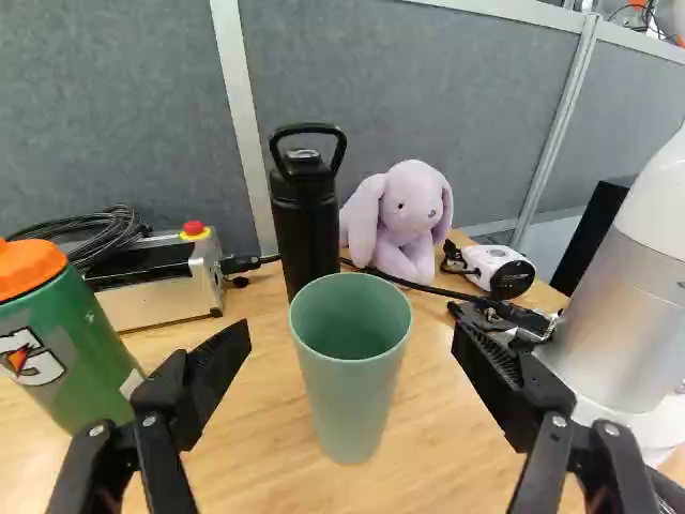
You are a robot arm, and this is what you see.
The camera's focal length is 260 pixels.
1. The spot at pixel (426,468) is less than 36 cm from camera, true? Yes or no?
Yes.
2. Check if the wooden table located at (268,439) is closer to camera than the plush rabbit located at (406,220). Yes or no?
Yes.
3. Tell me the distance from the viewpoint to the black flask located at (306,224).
It's roughly 25 cm from the lens.
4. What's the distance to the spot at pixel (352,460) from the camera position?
23 cm or so.
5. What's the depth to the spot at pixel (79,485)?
8 cm or so.
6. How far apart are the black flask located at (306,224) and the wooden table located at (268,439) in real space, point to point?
It's about 22 cm.
